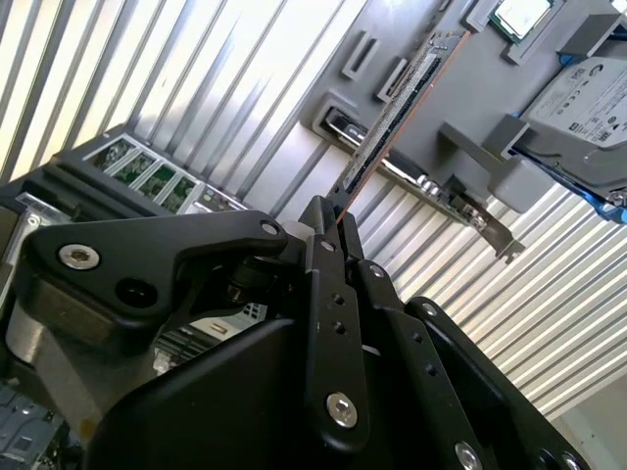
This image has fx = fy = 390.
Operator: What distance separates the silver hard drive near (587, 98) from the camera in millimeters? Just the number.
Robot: 292
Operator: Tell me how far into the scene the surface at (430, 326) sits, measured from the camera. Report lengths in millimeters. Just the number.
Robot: 108
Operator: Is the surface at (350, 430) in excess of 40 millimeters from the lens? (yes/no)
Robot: yes
